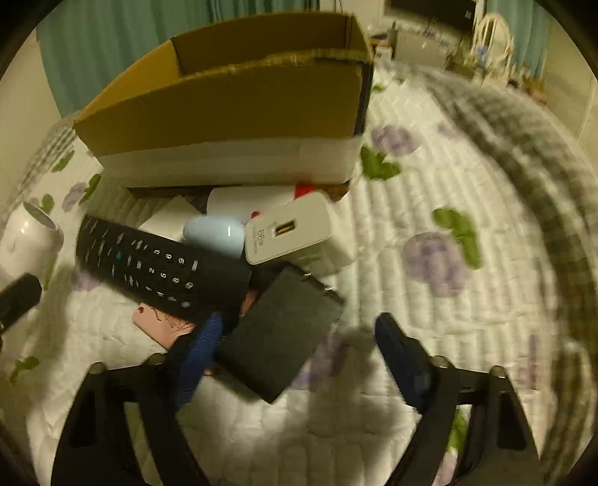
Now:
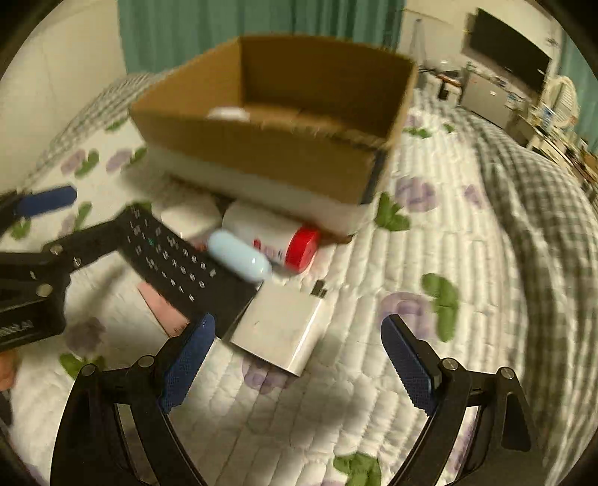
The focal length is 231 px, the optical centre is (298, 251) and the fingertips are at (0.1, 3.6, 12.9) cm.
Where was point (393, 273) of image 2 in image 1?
[402, 220]
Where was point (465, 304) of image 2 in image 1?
[481, 228]
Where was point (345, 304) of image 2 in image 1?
[366, 264]
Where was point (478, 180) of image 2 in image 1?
[445, 117]
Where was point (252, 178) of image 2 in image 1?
[226, 145]
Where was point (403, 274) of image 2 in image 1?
[413, 217]
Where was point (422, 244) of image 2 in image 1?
[419, 184]
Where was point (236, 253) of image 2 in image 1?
[224, 233]
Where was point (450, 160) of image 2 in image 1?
[413, 105]
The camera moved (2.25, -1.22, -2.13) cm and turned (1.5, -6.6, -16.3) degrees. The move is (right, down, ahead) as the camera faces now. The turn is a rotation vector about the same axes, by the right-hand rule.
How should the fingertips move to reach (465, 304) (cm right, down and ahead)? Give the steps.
Same point in image 1: (481, 228)
Lens distortion: too large to triangulate
Depth ≈ 13.5 cm
Right of the camera ≈ 12.3 cm
Down from the camera ≈ 3.9 cm
Offset = (right, down, depth) − fingertips = (12.3, 3.9, 13.5) − (0.1, 3.6, 12.9) = (12.2, 0.3, 0.6) cm
Is that point where the fingertips would close? no
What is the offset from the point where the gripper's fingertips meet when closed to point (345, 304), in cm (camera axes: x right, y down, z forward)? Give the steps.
Same point in image 1: (366, 264)
Lens distortion: small
Corrected for the turn = (366, 264) rotated by (-1.5, 6.6, 16.3) degrees = (388, 294)
Disparity in x = 388 − 345 = 43 px
Pixels from centre = 388 − 298 = 90 px
Depth = (focal length × move right − pixels from centre × move ahead) / disparity = (231 × 2.25 − 90 × (-2.13)) / 43 = (519.75 − (-191.7)) / 43 = 711.45 / 43 = 16.5 cm
Right of the camera = (x − centre x) × depth / focal length = (345 − 298) × 16.5 / 231 = 3.4 cm
Down from the camera = (y − centre y) × depth / focal length = (304 − 251) × 16.5 / 231 = 3.8 cm
Offset = (right, down, depth) − fingertips = (3.4, 3.8, 16.5) − (0.1, 3.6, 12.9) = (3.3, 0.2, 3.6) cm
Is that point where the fingertips would close? no
